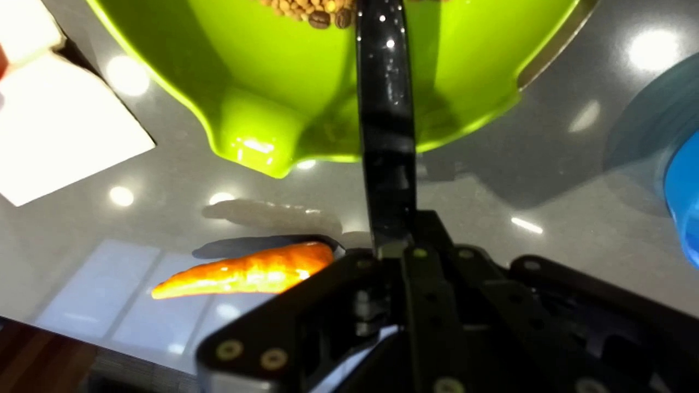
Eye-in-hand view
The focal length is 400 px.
The surface at (x=204, y=48) has a depth from the camera of 18.1 centimetres.
From the lens, the surface at (x=181, y=218) is about 33.3 centimetres away.
The depth of the surface at (x=462, y=206) is 29.3 centimetres.
